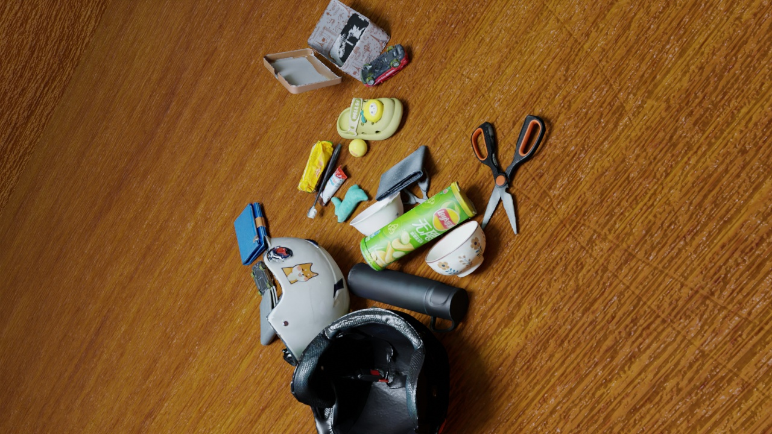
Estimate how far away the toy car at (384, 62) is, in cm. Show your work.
Edge pixels: (362, 83), (405, 50)
Actual size ≈ 11.9 cm
Size in the image = √((405 - 362)² + (83 - 50)²) = 54 px
Focal length ≈ 550 px
Depth = focal length · actual size / size in the image = 550 · 11.9 / 54 = 121.2 cm
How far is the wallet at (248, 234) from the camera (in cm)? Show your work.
Edge pixels: (246, 206), (256, 258)
Actual size ≈ 13.4 cm
Size in the image = √((256 - 246)² + (258 - 206)²) = 53 px
Depth = focal length · actual size / size in the image = 550 · 13.4 / 53 = 139.1 cm
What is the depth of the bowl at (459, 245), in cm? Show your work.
Edge pixels: (432, 269), (483, 230)
Actual size ≈ 11.1 cm
Size in the image = √((483 - 432)² + (269 - 230)²) = 64 px
Depth = focal length · actual size / size in the image = 550 · 11.1 / 64 = 95.4 cm
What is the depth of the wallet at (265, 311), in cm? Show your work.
Edge pixels: (268, 289), (268, 344)
Actual size ≈ 12.6 cm
Size in the image = 344 - 289 = 55 px
Depth = focal length · actual size / size in the image = 550 · 12.6 / 55 = 126.0 cm
